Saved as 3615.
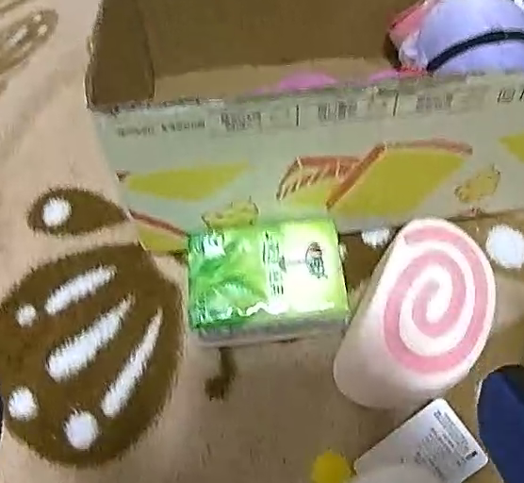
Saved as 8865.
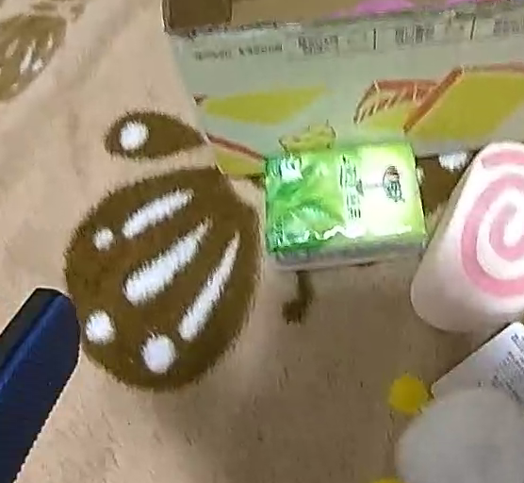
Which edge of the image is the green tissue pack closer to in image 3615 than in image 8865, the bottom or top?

bottom

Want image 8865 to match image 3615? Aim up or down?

up

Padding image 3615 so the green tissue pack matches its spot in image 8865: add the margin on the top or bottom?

bottom

